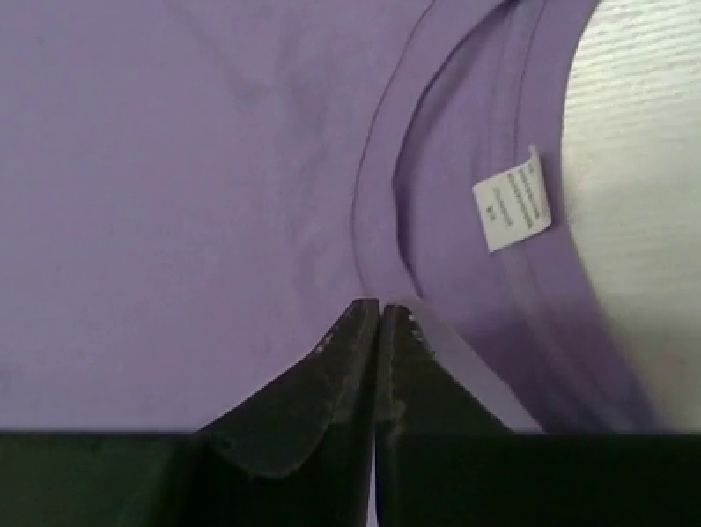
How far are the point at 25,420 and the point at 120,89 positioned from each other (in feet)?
0.63

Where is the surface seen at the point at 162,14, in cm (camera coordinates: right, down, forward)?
(-8.1, -10.7, 30.2)

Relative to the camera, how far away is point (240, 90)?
0.947ft

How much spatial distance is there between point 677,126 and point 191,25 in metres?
0.20

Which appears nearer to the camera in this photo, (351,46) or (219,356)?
(351,46)

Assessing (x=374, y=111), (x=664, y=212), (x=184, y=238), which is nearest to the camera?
(x=664, y=212)

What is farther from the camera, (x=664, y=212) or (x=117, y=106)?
(x=117, y=106)

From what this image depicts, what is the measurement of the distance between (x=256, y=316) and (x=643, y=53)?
0.607 ft

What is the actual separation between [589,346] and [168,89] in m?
0.21

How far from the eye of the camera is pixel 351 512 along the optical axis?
0.11 meters

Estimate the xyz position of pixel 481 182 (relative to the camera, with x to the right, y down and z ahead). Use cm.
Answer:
(4.7, -2.9, 24.4)

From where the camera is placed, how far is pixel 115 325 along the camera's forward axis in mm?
344

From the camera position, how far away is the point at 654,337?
0.23 m

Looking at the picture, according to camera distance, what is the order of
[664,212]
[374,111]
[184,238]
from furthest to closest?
[184,238] > [374,111] > [664,212]

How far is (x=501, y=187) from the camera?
241 mm

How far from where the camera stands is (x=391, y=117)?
25.8 cm

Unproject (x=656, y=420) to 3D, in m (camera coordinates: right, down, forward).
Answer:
(0.105, 0.054, 0.230)

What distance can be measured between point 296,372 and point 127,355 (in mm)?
257

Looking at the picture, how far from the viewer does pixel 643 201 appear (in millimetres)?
221

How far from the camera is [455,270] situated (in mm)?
255

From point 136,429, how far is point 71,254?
92mm

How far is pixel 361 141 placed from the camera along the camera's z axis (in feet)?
0.87
